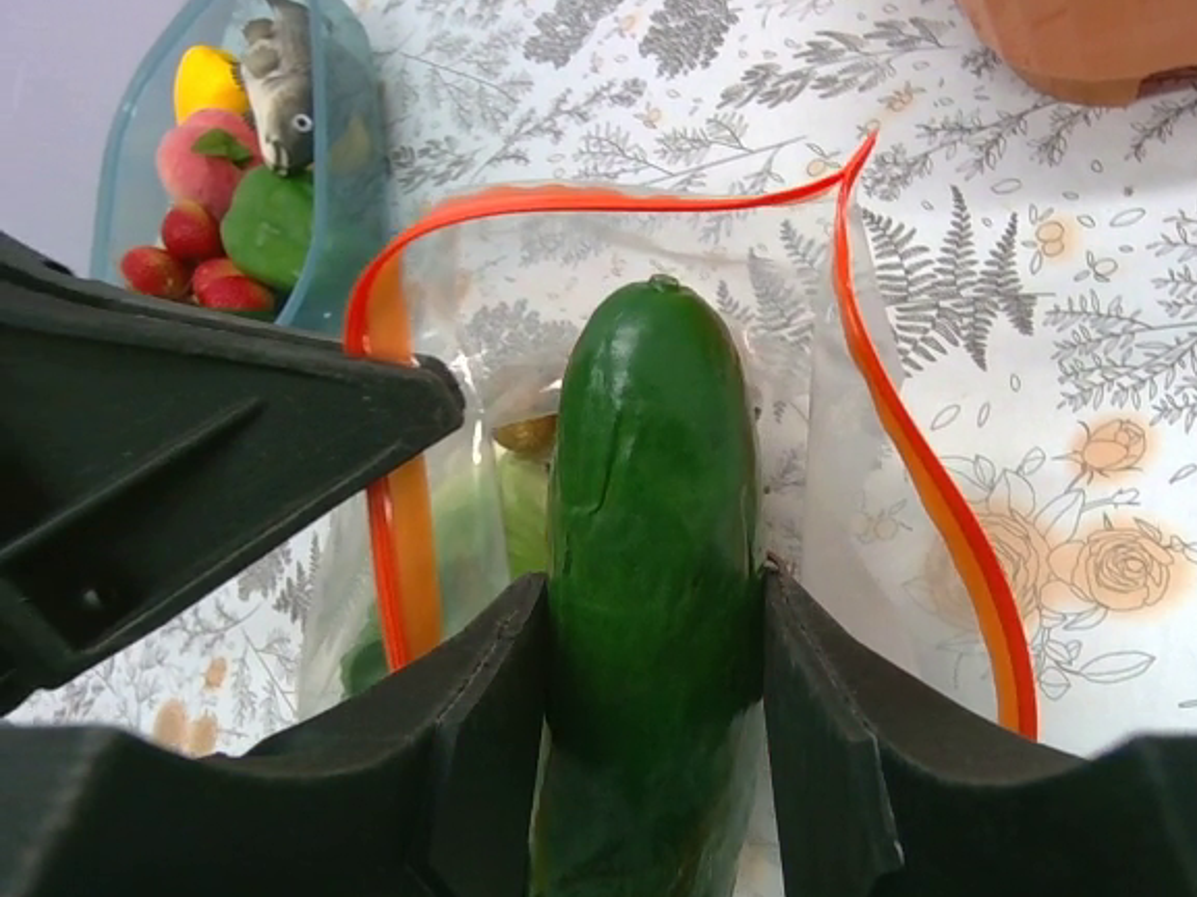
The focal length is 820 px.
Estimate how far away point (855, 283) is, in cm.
32.6
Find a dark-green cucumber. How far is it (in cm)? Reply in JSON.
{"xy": [648, 773], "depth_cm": 12.5}
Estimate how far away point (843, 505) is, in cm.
30.9
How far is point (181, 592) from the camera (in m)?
0.145
